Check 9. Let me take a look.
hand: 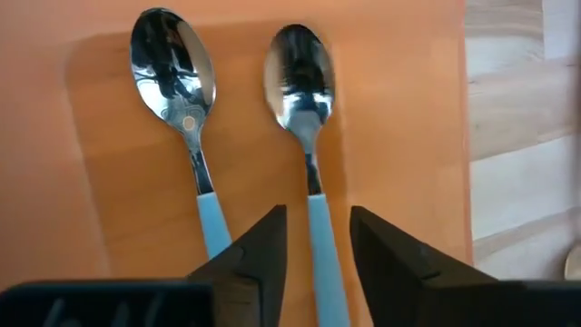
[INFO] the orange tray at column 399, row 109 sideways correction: Right: 0.041m
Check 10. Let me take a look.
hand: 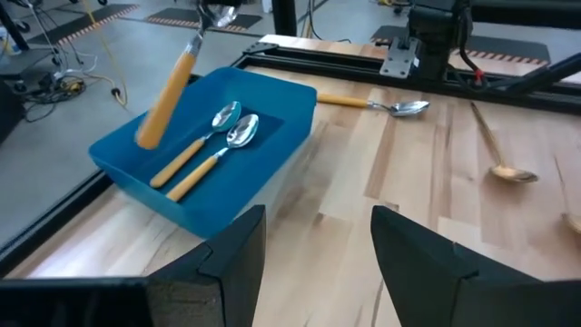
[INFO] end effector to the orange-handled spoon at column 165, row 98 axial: 0.177m
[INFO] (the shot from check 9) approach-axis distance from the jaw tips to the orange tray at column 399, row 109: 0.044m
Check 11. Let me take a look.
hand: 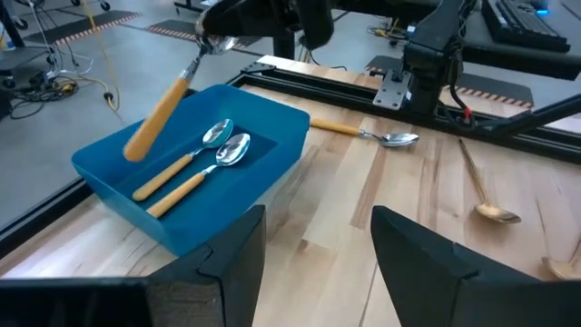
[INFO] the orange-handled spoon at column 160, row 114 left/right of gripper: Left
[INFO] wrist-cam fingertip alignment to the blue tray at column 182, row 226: Left: 0.112m; down: 0.087m
